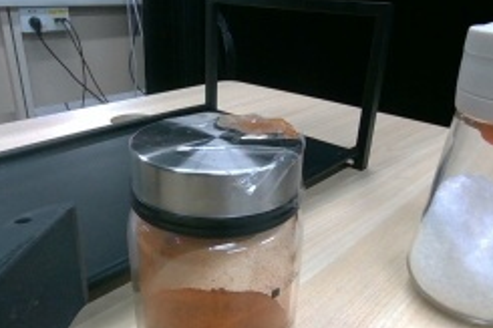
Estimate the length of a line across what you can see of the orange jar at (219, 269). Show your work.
True span ≈ 5.0 cm
Endpoints: (132, 267), (299, 271)
Span in pixels = √((299 - 132)² + (271 - 267)²) = 167 px
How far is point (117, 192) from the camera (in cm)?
30.6
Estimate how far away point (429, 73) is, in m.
1.073
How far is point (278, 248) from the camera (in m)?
0.124
